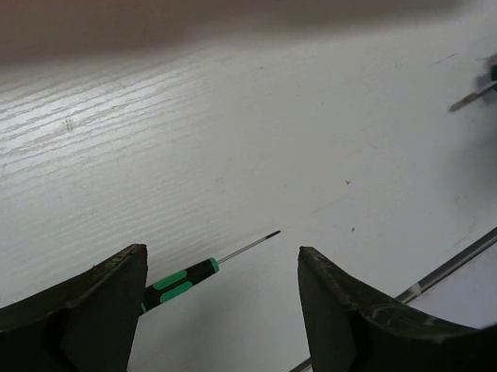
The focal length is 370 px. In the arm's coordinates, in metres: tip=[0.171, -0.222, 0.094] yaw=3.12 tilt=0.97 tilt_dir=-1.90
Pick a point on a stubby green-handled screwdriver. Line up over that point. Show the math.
Stubby green-handled screwdriver: pixel (170, 287)
Going straight down, the gripper lands at: (170, 242)
Offset right in the image ≈ -0.002 m
Offset up in the image ≈ -0.025 m
Image right, in the arm's axes = (cos(yaw), sin(yaw)) = (cos(3.12), sin(3.12)) = (-1.000, 0.022)
Image up, in the arm's axes = (-sin(yaw), cos(yaw)) = (-0.022, -1.000)
Move = offset right × image right + offset up × image up = -0.002 × (-1.000, 0.022) + (-0.025) × (-0.022, -1.000) = (0.003, 0.025) m
New position = tip + move = (0.171, -0.222) + (0.003, 0.025) = (0.174, -0.197) m
Length of the move = √(0.003² + 0.025²) = 0.025 m
Lined up before moving (within 0.02 m)? 0.025 ≥ 0.02, so no
